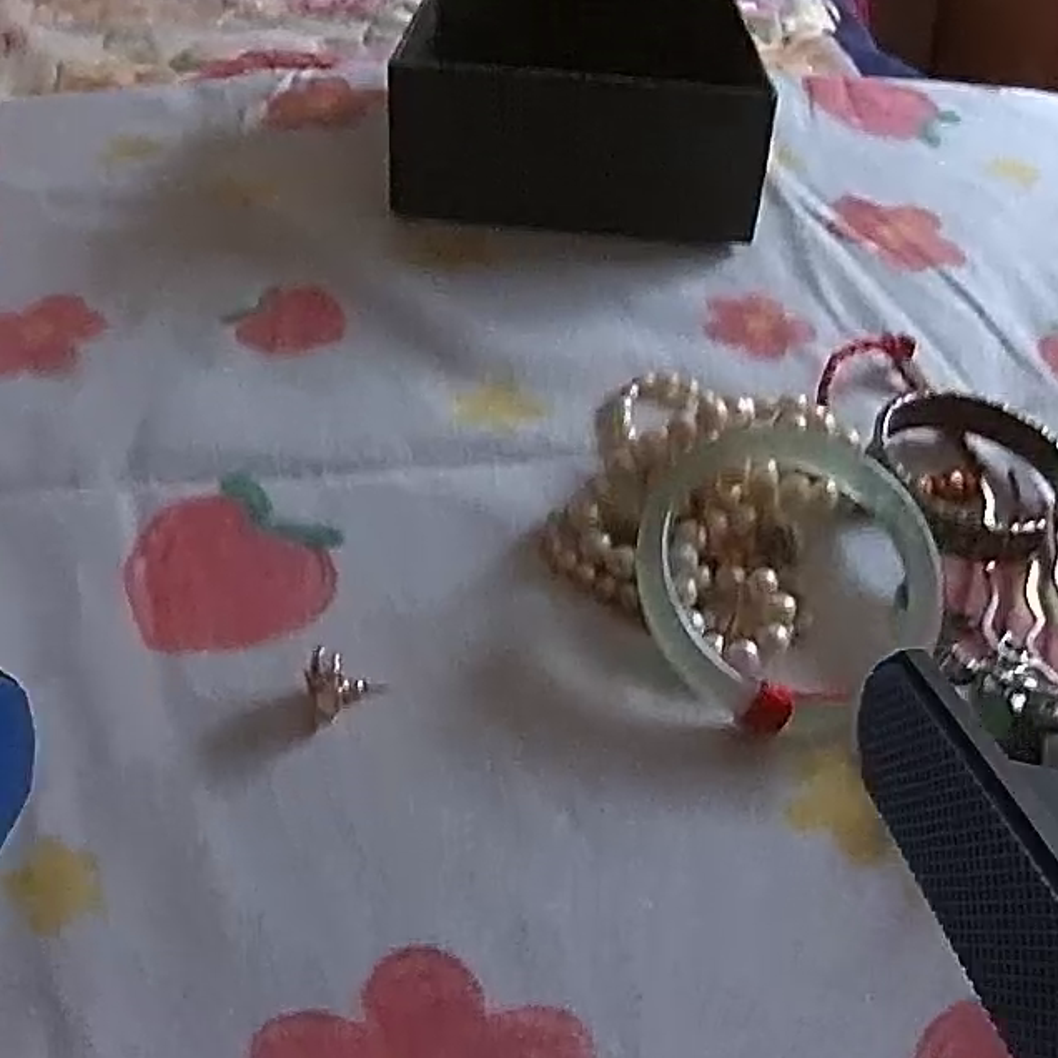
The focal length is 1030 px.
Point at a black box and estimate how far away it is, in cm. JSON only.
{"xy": [546, 100], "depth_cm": 31.7}
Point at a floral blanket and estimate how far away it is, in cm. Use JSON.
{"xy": [518, 1032], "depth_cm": 14.3}
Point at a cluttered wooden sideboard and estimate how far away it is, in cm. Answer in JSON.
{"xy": [1027, 25], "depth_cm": 157.0}
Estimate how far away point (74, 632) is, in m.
0.207
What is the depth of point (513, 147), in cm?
33.0
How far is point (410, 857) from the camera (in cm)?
17.0
